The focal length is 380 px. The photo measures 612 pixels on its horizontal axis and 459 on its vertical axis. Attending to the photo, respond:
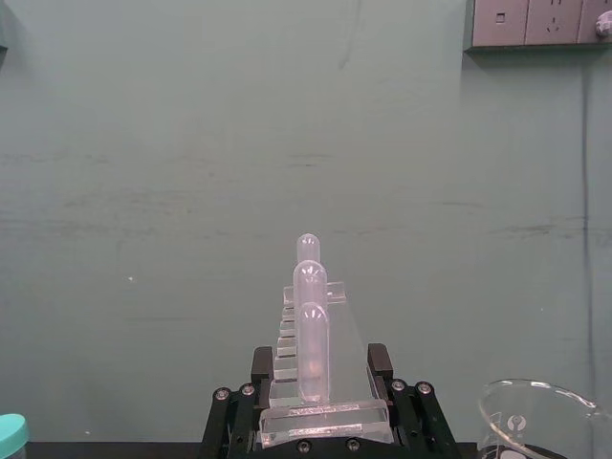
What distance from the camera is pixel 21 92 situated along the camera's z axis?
26.41 inches

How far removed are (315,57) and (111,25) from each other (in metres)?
0.357

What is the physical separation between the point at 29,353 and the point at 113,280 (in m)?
0.252

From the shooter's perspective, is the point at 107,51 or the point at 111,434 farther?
the point at 111,434

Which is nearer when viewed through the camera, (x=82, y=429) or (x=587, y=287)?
(x=587, y=287)

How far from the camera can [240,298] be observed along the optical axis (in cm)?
74.7

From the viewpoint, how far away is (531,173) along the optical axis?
26.66 inches

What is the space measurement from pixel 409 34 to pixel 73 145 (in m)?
0.634

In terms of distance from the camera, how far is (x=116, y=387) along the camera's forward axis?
2.610ft

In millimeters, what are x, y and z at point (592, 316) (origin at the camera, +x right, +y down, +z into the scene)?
(561, 169, 727)

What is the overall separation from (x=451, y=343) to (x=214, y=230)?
521 millimetres

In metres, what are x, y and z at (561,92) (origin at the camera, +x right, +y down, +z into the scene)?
(0.451, -0.243, 0.653)

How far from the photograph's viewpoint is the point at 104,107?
672 mm

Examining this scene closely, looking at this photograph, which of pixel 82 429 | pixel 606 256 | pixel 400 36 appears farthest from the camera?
pixel 82 429

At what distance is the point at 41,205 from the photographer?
71.3 cm

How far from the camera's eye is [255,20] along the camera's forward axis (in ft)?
2.099

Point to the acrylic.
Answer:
(320, 367)

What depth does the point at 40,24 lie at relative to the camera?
25.50 inches
